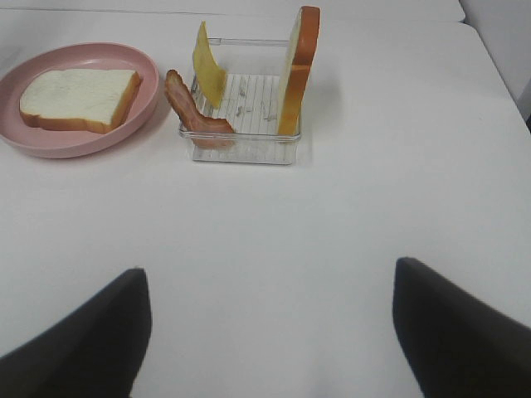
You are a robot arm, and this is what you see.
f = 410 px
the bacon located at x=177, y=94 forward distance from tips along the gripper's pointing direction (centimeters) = 34.2
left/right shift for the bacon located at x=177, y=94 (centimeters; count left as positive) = +8.5
